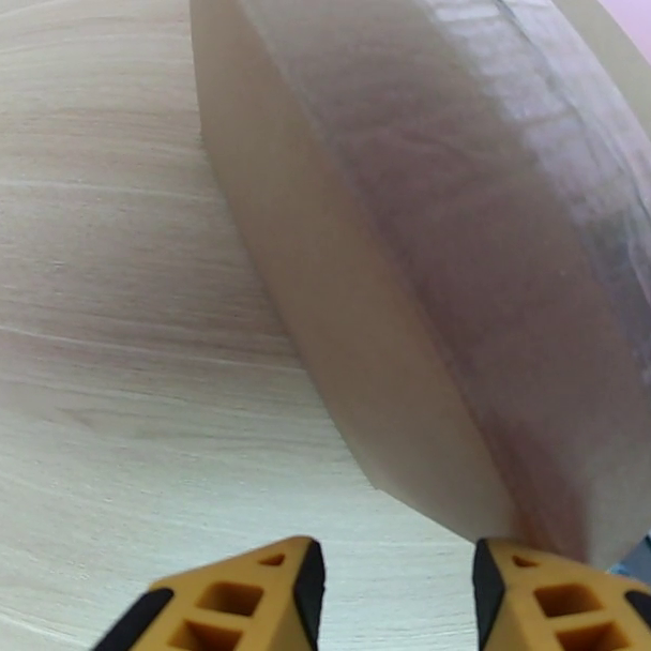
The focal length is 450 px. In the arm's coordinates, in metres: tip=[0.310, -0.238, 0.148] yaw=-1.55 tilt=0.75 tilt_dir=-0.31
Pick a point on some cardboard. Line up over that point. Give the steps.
Cardboard: at (473, 229)
Going straight down, the gripper lands at: (317, 483)
Error right in the picture ≈ -0.001 m
Error up in the picture ≈ 0.058 m
Picture right, in the arm's axes = (cos(yaw), sin(yaw)) = (cos(-1.55), sin(-1.55)) = (0.021, -1.000)
Picture up, in the arm's axes = (-sin(yaw), cos(yaw)) = (1.000, 0.021)
Move = error right * picture right + error up * picture up = -0.001 * (0.021, -1.000) + 0.058 * (1.000, 0.021) = (0.058, 0.002) m
New position = tip + move = (0.310, -0.238) + (0.058, 0.002) = (0.368, -0.236) m
Distance to move = sqrt(0.058^2 + 0.002^2) = 0.058 m
Already lined up (within 0.02 m)? 0.058 >= 0.02, so no
